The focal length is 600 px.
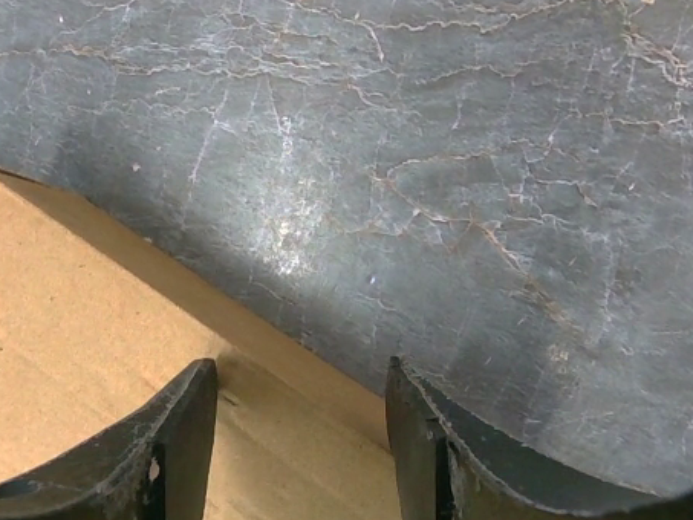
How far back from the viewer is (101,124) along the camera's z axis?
0.214m

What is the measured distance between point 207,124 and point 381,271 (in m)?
0.078

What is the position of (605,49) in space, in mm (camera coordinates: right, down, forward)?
(72, -59, 176)

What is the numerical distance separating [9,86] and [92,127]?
4.1 centimetres

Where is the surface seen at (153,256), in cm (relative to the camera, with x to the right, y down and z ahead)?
(-6.3, -0.1, 19.2)

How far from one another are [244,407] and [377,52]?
11.6 cm

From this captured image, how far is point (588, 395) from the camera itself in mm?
177

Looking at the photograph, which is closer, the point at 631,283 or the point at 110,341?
the point at 110,341

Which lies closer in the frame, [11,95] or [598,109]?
[598,109]

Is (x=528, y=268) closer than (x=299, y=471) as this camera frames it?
No

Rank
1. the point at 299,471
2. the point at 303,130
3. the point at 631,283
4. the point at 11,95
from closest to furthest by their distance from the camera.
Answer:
the point at 299,471 → the point at 631,283 → the point at 303,130 → the point at 11,95

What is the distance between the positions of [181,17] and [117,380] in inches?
4.97

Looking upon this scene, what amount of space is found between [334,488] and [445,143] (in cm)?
10.6

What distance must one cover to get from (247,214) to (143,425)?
0.112 m

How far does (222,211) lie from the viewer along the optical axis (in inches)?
8.00

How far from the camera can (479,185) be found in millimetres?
184

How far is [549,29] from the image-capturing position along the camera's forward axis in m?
0.180

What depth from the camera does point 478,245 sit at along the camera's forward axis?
18.4cm

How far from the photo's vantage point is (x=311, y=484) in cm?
14.3

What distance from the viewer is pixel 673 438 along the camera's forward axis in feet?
0.565

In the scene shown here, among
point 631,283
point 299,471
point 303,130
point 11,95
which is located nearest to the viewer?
point 299,471

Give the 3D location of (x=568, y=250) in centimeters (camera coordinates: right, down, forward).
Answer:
(6.4, -0.3, 17.9)

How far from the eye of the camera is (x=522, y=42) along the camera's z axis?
0.595 feet
